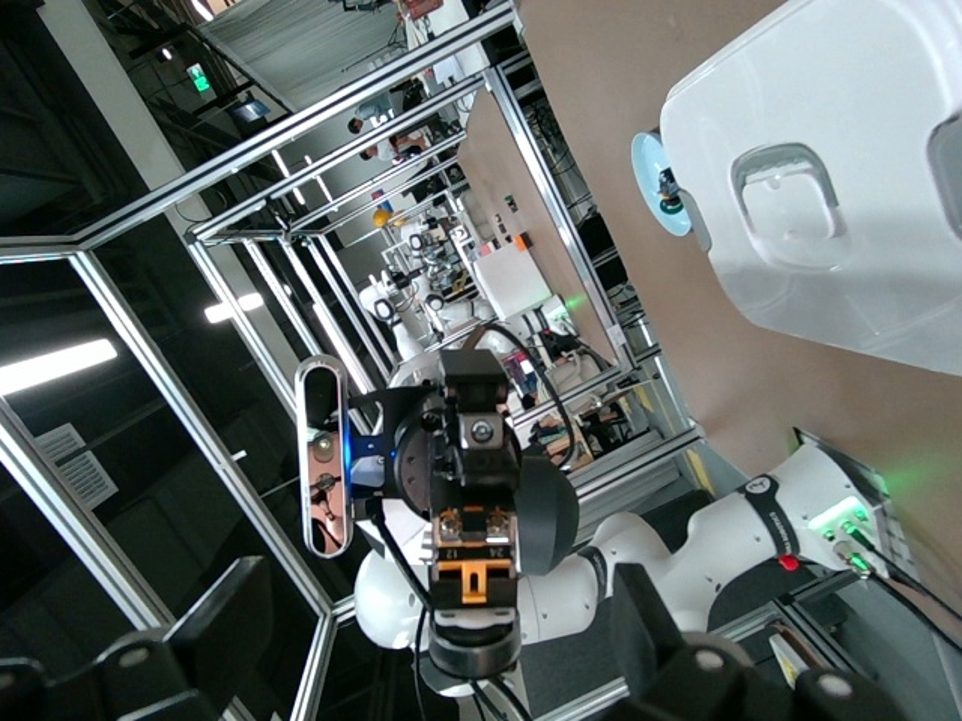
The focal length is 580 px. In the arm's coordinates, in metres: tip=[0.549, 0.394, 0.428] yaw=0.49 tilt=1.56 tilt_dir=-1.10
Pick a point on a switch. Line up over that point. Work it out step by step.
Switch: pixel (477, 579)
Where the gripper would land: right of the image
Gap right in the image: about 0.069 m, after correcting for the viewing angle (in raw pixels, the point is left of the landing spot)
Gap up in the image: about -0.148 m
Image right, in the arm's axes = (cos(yaw), sin(yaw)) = (cos(0.49), sin(0.49)) = (0.882, 0.471)
Image up, in the arm's axes = (-sin(yaw), cos(yaw)) = (-0.471, 0.882)
Move = gap right * image right + gap up * image up = 0.069 * (0.882, 0.471) + (-0.148) * (-0.471, 0.882) = (0.131, -0.098) m
New position = tip + move = (0.549, 0.394) + (0.131, -0.098) = (0.680, 0.296) m
Distance to move = sqrt(0.131^2 + (-0.098)^2) = 0.164 m
Lined up before moving (within 0.02 m)? 0.164 >= 0.02, so no
